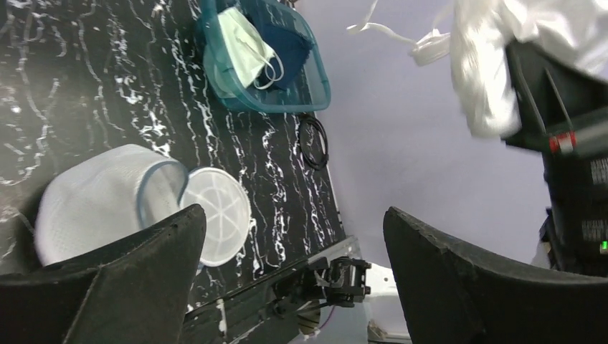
* **the bag @ (562, 24) lateral displacement relative to the gripper:** 0.204 meters to the right
* **camera range to the bag @ (562, 24):** 0.233 meters
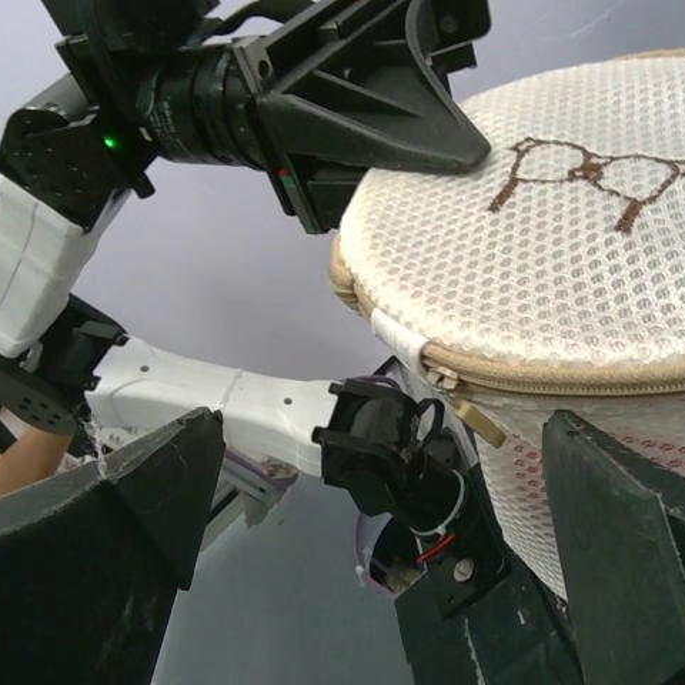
* **the laundry bag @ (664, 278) lateral displacement relative to the gripper:** 0.067 meters to the right
* **camera range to the laundry bag:** 0.142 meters
